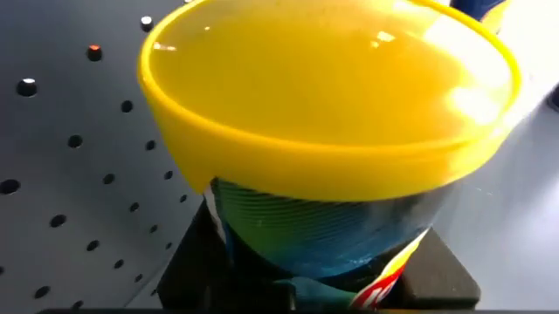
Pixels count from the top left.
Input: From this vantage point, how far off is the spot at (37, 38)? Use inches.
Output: Approx. 3.5 in
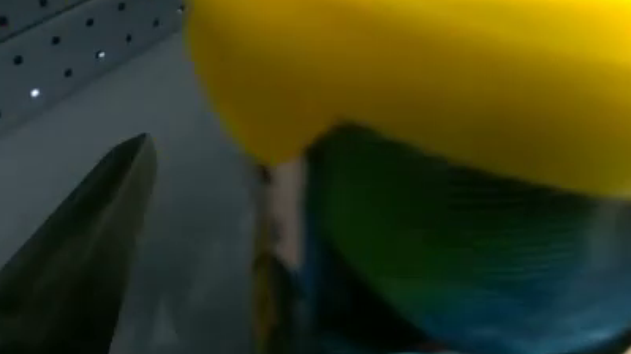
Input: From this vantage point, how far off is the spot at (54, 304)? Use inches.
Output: Approx. 3.1 in
